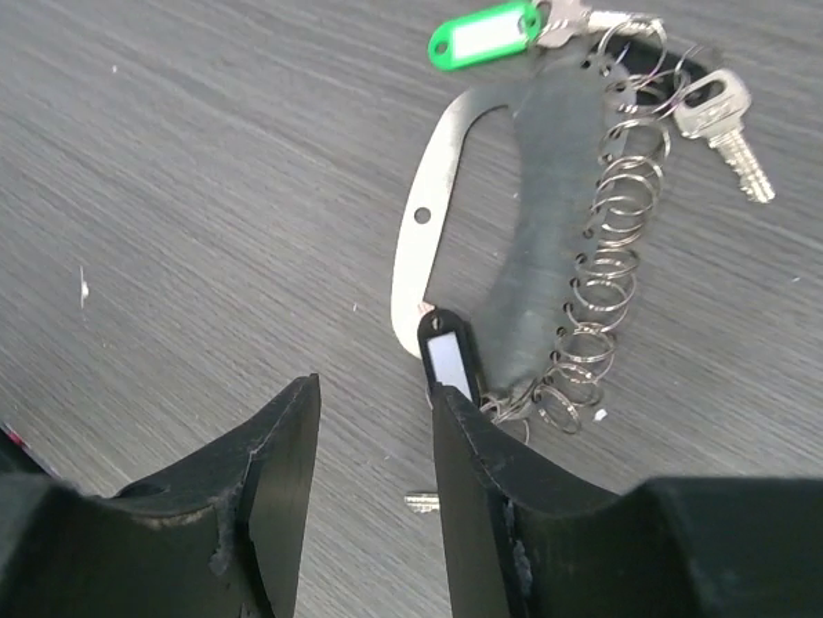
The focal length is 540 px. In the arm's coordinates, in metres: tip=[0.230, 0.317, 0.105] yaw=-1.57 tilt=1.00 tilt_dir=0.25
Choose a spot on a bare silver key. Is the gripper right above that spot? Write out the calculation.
Bare silver key: pixel (718, 111)
Going straight down, the gripper lands at: (450, 390)
Offset right in the picture ≈ 0.104 m
Offset up in the picture ≈ 0.105 m
Picture right, in the arm's axes = (cos(yaw), sin(yaw)) = (cos(-1.57), sin(-1.57)) = (0.001, -1.000)
Picture up, in the arm's axes = (-sin(yaw), cos(yaw)) = (1.000, 0.001)
Move = offset right × picture right + offset up × picture up = 0.104 × (0.001, -1.000) + 0.105 × (1.000, 0.001) = (0.105, -0.104) m
New position = tip + move = (0.230, 0.317) + (0.105, -0.104) = (0.335, 0.213) m
Distance to move = √(0.105² + (-0.104)²) = 0.148 m
Lined up (within 0.02 m)? 0.148 ≥ 0.02, so no
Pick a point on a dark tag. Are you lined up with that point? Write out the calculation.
Dark tag: pixel (448, 357)
Going straight down, the gripper lands at: (450, 390)
Offset right in the picture ≈ 0.000 m
Offset up in the picture ≈ 0.013 m
Picture right, in the arm's axes = (cos(yaw), sin(yaw)) = (cos(-1.57), sin(-1.57)) = (0.001, -1.000)
Picture up, in the arm's axes = (-sin(yaw), cos(yaw)) = (1.000, 0.001)
Move = offset right × picture right + offset up × picture up = 0.000 × (0.001, -1.000) + 0.013 × (1.000, 0.001) = (0.013, 0.000) m
New position = tip + move = (0.230, 0.317) + (0.013, 0.000) = (0.243, 0.317) m
Distance to move = √(0.013² + 0.000²) = 0.013 m
Lined up (within 0.02 m)? 0.013 < 0.02, so yes
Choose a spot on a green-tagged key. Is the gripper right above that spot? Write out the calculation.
Green-tagged key: pixel (485, 31)
Going straight down, the gripper lands at: (450, 390)
Offset right in the picture ≈ 0.018 m
Offset up in the picture ≈ 0.153 m
Picture right, in the arm's axes = (cos(yaw), sin(yaw)) = (cos(-1.57), sin(-1.57)) = (0.001, -1.000)
Picture up, in the arm's axes = (-sin(yaw), cos(yaw)) = (1.000, 0.001)
Move = offset right × picture right + offset up × picture up = 0.018 × (0.001, -1.000) + 0.153 × (1.000, 0.001) = (0.153, -0.018) m
New position = tip + move = (0.230, 0.317) + (0.153, -0.018) = (0.383, 0.299) m
Distance to move = √(0.153² + (-0.018)²) = 0.154 m
Lined up (within 0.02 m)? 0.154 ≥ 0.02, so no
